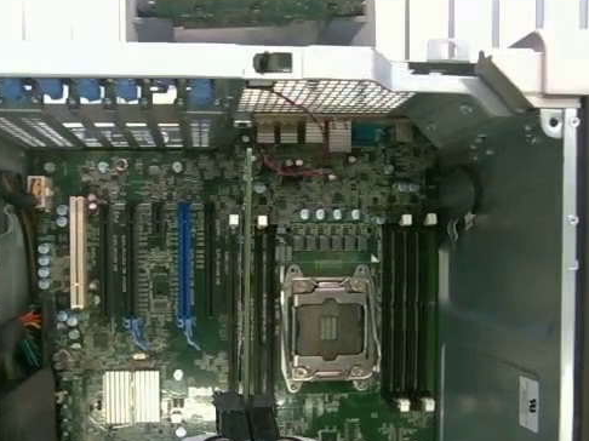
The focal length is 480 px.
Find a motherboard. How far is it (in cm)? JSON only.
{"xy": [264, 265], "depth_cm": 38.2}
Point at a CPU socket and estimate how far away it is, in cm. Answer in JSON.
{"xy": [329, 319], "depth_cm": 38.4}
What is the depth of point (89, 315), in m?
0.378
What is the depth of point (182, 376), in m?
0.382
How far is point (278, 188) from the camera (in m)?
0.382
